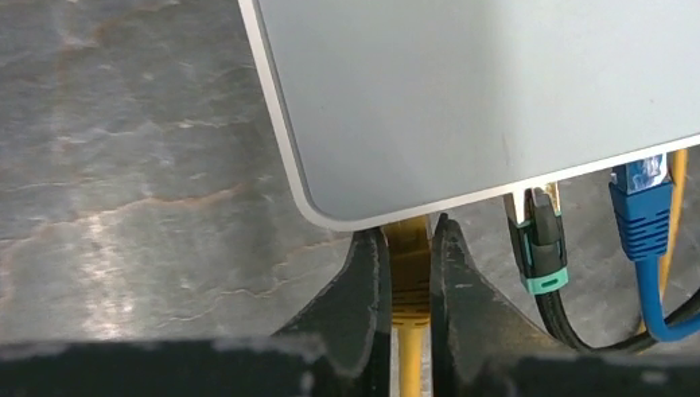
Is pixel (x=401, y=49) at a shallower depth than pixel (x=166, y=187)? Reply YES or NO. YES
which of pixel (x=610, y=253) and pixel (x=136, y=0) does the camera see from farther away pixel (x=610, y=253)
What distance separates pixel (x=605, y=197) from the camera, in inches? approx. 10.6 inches
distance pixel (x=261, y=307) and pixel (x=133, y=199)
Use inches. approx. 2.4 inches
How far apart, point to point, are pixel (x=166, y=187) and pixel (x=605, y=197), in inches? approx. 7.7 inches
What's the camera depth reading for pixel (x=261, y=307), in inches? approx. 9.3 inches
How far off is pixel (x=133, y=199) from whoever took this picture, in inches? approx. 8.8 inches
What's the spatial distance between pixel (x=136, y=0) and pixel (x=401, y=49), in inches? approx. 6.0 inches
